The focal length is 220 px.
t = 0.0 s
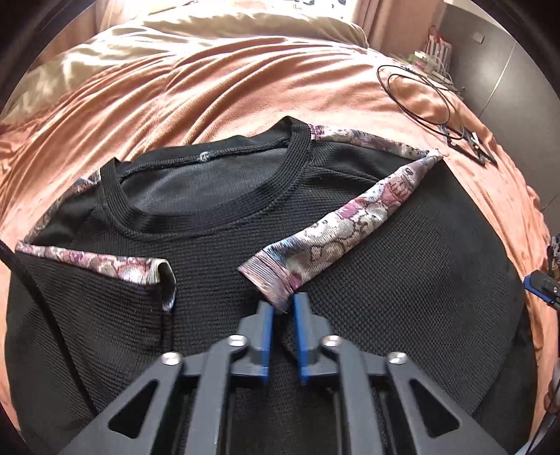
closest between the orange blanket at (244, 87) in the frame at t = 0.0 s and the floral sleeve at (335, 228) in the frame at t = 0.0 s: The floral sleeve
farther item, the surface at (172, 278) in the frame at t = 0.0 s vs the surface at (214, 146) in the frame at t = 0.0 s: The surface at (214, 146) in the frame at t = 0.0 s
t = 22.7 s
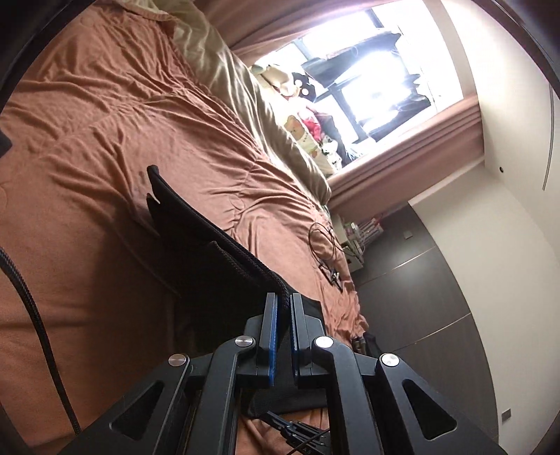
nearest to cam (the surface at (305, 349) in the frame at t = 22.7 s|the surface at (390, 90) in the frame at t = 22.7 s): The surface at (305, 349) in the frame at t = 22.7 s
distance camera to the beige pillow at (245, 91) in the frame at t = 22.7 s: 82.5 centimeters
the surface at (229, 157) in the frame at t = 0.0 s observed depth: 16.5 centimeters
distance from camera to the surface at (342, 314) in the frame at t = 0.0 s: 11.2 centimeters
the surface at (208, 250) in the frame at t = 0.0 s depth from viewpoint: 12.4 centimeters
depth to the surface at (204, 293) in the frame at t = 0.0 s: 11.2 centimeters
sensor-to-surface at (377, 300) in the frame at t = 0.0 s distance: 11.7 centimeters
